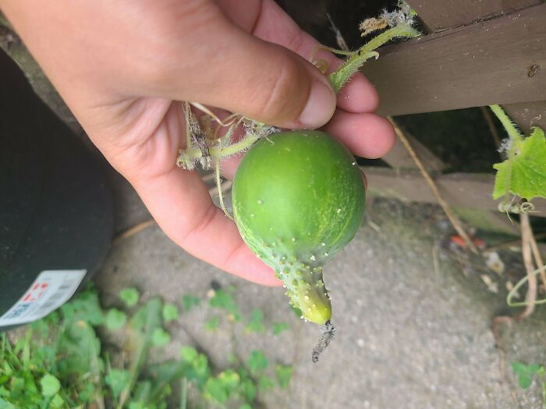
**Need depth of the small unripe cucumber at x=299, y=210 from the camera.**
0.274 m

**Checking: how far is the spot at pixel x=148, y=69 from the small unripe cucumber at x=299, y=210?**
0.071 m

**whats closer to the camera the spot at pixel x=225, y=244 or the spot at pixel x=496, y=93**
The spot at pixel x=496, y=93

